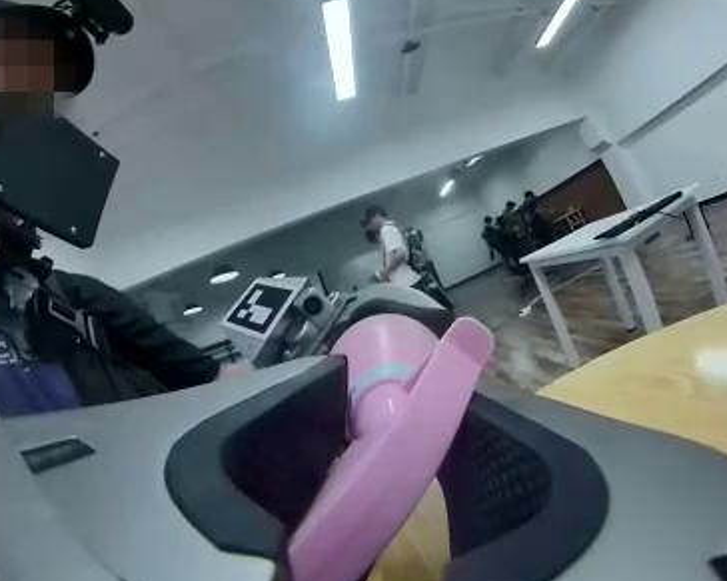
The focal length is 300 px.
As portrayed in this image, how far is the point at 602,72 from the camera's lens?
323.5cm

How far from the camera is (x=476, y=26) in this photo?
2858 mm

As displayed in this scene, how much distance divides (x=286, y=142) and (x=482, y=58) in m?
3.416

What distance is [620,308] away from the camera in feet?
5.927

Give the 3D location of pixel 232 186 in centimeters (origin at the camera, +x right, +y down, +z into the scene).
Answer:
(-202.0, -149.1, 423.1)

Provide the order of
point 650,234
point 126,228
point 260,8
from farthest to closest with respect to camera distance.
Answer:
1. point 126,228
2. point 260,8
3. point 650,234

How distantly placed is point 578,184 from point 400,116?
406.3 cm

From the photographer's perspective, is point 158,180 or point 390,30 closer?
point 390,30

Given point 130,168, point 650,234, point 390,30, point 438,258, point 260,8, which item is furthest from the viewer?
point 438,258

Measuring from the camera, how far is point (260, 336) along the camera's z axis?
301mm

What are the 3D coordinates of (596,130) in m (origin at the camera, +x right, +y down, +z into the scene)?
(4.152, -2.603, 3.929)

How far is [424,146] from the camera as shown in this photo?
166.55 inches

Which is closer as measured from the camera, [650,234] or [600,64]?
[650,234]

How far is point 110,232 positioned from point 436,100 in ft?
19.074

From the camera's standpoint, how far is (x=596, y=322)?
2.233 metres

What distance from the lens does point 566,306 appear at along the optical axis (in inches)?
115.66

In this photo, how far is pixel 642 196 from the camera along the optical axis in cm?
386.0

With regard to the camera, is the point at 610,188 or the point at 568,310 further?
the point at 610,188

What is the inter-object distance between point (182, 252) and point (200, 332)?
10.736ft

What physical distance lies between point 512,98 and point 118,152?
6.297 m

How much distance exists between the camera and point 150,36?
6.503 ft

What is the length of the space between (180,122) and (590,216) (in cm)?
753.4

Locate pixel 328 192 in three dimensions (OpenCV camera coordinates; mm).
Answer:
(-539, -1431, 4314)
